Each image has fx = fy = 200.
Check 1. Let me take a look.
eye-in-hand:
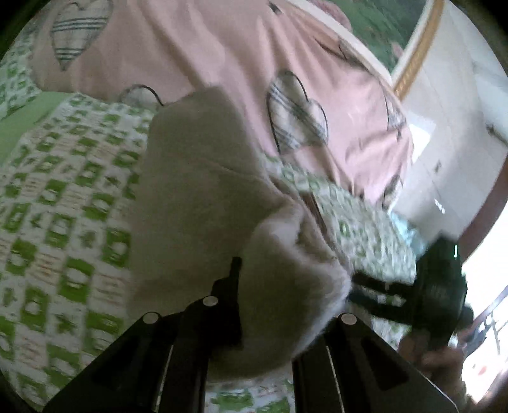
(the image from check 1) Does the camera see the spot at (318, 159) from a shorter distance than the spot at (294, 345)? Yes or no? No.
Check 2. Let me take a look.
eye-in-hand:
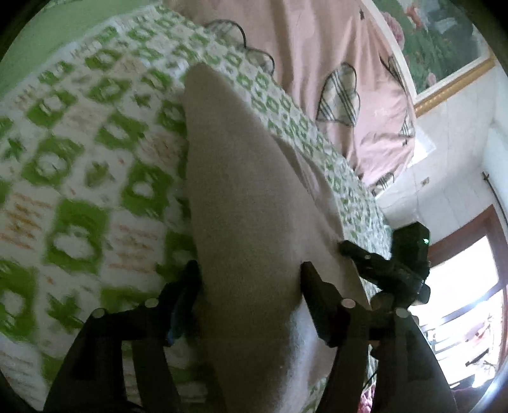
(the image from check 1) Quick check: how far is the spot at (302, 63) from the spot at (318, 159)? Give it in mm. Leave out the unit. 263
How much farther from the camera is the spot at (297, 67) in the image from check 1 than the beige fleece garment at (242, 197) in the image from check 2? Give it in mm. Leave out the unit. 205
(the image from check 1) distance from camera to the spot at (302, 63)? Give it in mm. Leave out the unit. 336
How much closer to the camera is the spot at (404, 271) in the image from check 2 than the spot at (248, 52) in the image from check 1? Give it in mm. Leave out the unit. 115
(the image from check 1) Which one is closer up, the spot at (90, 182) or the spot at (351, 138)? spot at (90, 182)
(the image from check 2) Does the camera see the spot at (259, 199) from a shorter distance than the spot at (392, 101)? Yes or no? Yes.
